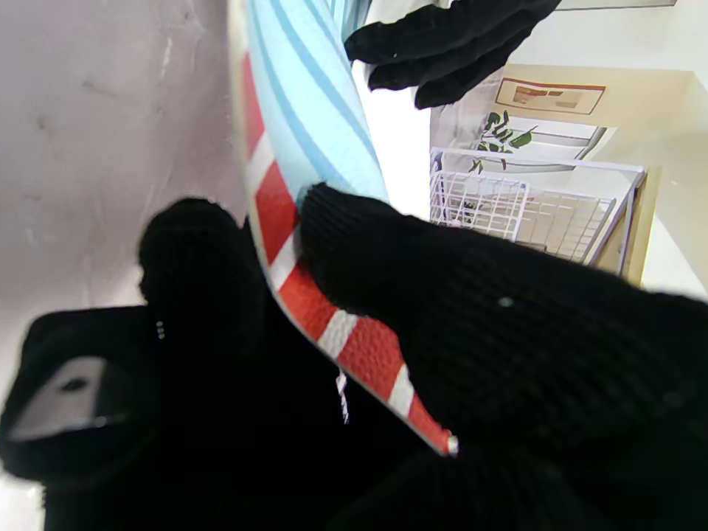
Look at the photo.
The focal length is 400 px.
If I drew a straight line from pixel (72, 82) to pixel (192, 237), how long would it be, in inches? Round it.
approximately 3 in
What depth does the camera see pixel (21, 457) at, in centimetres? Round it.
approximately 6 cm
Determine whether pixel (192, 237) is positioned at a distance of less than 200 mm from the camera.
yes
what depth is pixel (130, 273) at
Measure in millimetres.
approximately 140 mm
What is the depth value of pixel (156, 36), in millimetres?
approximately 130 mm
